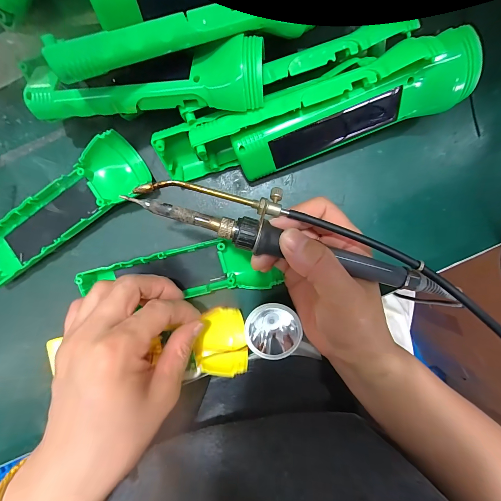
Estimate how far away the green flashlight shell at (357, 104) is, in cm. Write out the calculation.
Edges: (231, 143), (482, 52)
Actual size across the view ≈ 19.5 cm
Apparent size = √((482 − 231)² + (143 − 52)²) = 267 px
Focal length ≈ 280 px
Distance = focal length × actual size ÷ apparent size = 280 × 19.5 ÷ 267 = 20.4 cm
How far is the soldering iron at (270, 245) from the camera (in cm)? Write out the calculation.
Edges: (121, 195), (450, 305)
Actual size across the view ≈ 21.0 cm
Apparent size = √((450 − 121)² + (305 − 195)²) = 347 px
Distance = focal length × actual size ÷ apparent size = 280 × 21.0 ÷ 347 = 16.9 cm
